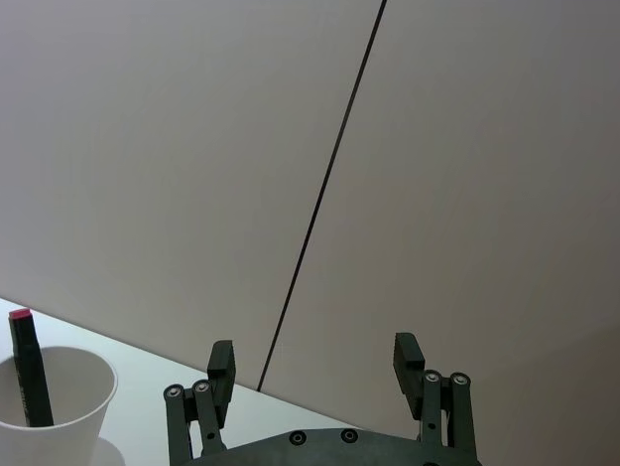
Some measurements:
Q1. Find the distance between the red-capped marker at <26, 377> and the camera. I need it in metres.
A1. 0.294 m

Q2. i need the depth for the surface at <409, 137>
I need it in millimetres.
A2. 401 mm

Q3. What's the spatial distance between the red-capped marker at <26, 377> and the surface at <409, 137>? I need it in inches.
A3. 15.6 in

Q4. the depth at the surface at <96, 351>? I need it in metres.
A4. 0.491 m

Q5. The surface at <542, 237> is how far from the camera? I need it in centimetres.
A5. 40.7 cm

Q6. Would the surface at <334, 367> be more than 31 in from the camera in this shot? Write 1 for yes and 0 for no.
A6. 0

